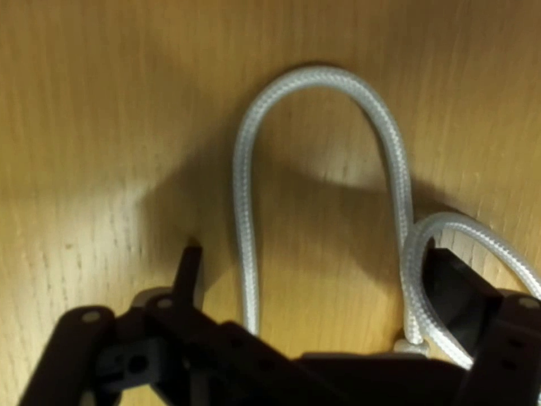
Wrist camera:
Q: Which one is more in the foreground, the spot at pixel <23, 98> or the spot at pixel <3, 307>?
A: The spot at pixel <23, 98>.
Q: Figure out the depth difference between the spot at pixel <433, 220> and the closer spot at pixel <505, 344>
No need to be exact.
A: 6 cm.
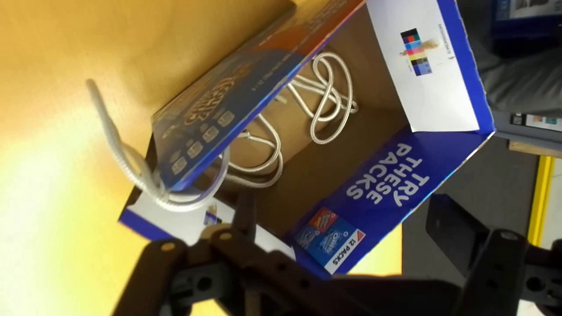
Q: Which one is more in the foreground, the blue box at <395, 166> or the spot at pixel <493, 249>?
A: The spot at pixel <493, 249>.
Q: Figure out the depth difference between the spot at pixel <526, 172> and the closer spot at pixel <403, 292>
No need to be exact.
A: 220 cm.
